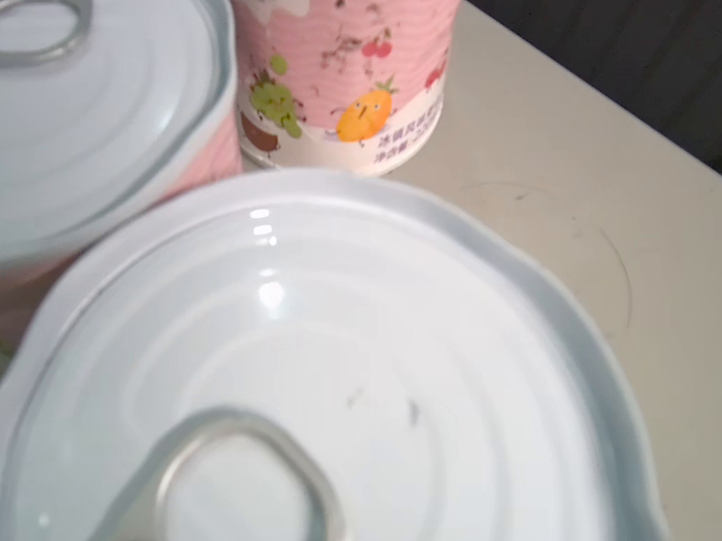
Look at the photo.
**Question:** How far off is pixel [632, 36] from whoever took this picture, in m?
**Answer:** It's 0.665 metres away.

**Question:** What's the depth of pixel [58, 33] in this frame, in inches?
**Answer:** Estimated at 3.2 inches.

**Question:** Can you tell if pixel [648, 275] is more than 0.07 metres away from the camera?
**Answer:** Yes

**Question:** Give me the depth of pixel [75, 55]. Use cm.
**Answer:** 7.9 centimetres or so.

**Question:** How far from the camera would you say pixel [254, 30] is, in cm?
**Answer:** I'd say 11.1 centimetres.

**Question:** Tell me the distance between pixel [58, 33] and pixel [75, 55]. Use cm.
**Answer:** Just about 0.7 centimetres.

